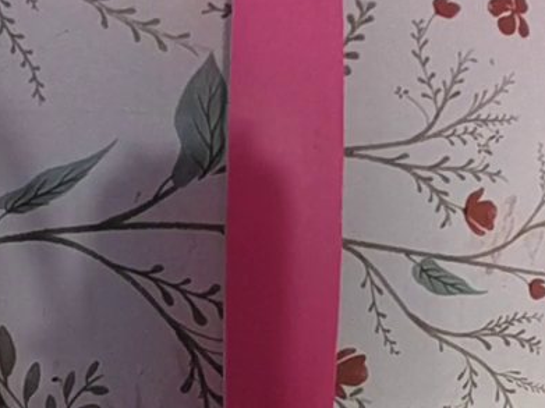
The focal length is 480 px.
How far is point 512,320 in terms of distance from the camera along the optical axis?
11.7cm

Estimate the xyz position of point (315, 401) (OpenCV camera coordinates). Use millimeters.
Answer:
(8, 36, 82)

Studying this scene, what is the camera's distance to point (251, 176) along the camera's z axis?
83 millimetres

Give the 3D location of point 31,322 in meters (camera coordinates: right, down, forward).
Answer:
(-0.052, 0.025, 0.091)

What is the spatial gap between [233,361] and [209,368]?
0.021m

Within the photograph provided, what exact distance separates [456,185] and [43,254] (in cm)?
9.8

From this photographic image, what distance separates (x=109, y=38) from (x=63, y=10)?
0.043 ft

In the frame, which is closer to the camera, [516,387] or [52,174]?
[52,174]

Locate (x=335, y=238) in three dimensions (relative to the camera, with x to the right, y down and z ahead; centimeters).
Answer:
(1.1, 0.6, 8.4)

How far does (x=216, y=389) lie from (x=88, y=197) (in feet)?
0.166

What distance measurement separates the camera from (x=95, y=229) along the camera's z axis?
3.73 inches

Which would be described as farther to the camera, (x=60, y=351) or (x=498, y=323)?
(x=498, y=323)

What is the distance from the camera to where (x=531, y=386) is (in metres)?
0.120

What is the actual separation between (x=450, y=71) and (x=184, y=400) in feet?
0.338

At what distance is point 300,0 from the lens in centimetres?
8.6

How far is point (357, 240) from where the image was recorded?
4.22 inches

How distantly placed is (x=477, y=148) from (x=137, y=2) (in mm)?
90

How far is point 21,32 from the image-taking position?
0.299 feet

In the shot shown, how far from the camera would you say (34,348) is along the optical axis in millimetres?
91

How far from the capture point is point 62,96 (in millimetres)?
93
